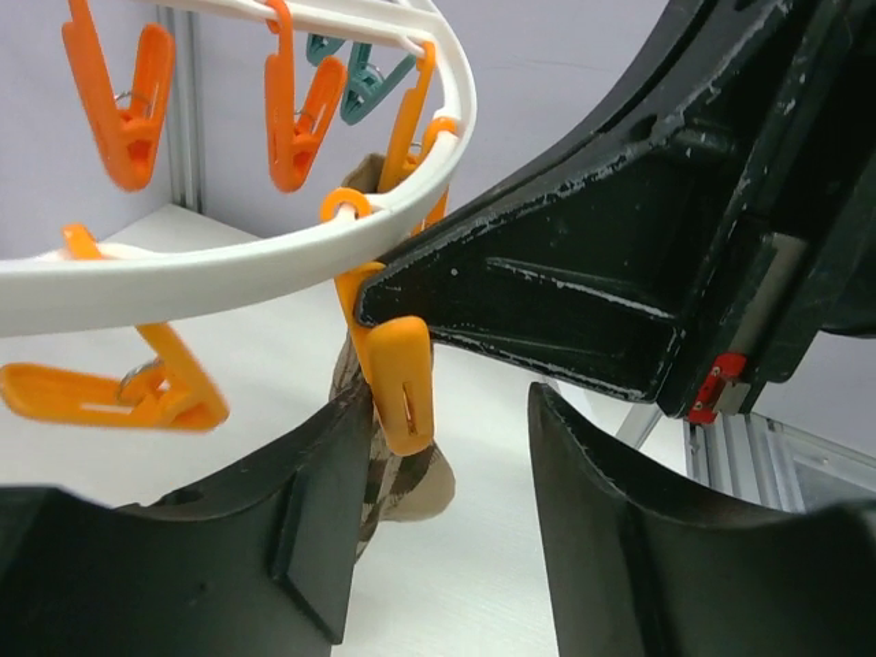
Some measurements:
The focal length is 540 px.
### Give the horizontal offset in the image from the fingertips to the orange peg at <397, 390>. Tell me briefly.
About 0.5 inches left, I think.

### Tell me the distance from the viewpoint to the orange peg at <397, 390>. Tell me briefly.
The depth is 5.1 inches.

